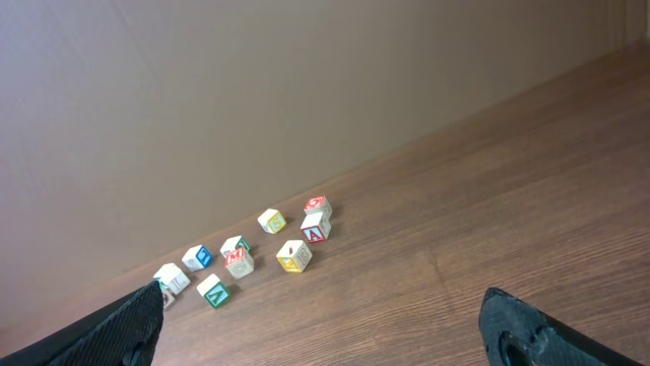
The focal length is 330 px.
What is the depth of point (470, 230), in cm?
35.5
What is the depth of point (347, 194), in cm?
54.9
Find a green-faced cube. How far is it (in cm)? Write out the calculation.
Location: (213, 290)
Edges: (204, 280), (224, 303)
Span in pixels = √((224 − 204)² + (303 − 280)²) = 30 px
Physical span ≈ 4.3 cm
Depth = focal length × physical span / span in pixels = 330 × 4.3 / 30 = 47.3 cm
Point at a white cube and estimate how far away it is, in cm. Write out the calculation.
Location: (295, 254)
Edges: (283, 267), (306, 245)
Span in pixels = √((306 − 283)² + (267 − 245)²) = 32 px
Physical span ≈ 4.1 cm
Depth = focal length × physical span / span in pixels = 330 × 4.1 / 32 = 42.3 cm
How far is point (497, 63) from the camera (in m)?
0.558
